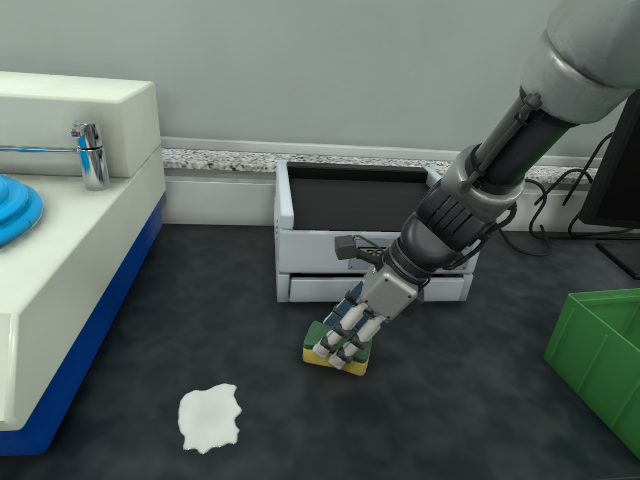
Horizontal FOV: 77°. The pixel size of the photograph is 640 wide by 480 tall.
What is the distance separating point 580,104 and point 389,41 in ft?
2.276

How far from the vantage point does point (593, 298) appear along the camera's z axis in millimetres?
599

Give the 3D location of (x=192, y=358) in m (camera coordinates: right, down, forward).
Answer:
(-0.186, 0.173, 0.586)

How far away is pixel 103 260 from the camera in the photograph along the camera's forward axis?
539mm

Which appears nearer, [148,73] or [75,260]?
[75,260]

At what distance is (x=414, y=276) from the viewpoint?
0.491 meters

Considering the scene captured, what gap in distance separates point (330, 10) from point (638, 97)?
0.629 meters

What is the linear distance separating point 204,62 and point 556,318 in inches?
34.12

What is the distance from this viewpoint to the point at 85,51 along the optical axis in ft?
2.697

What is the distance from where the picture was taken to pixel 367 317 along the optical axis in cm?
60.5

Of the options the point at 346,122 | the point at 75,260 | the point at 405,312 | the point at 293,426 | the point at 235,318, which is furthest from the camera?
the point at 346,122

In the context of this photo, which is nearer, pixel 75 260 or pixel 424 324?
pixel 75 260

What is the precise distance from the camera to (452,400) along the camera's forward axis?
1.826 ft

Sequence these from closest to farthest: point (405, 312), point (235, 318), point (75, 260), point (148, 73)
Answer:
point (75, 260)
point (405, 312)
point (235, 318)
point (148, 73)

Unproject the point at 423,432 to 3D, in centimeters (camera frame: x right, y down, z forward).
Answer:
(13.1, 24.3, 50.8)

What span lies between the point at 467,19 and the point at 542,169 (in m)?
0.459

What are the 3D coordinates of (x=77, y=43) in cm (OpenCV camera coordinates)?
(-49.1, -39.8, 81.4)

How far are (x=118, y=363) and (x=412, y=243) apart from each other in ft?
1.438

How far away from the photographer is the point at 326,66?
35.00 inches

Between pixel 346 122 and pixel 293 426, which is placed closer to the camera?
pixel 293 426

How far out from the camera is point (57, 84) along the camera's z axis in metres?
0.663

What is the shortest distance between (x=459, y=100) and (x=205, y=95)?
23.16 inches

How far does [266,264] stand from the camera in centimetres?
82.9
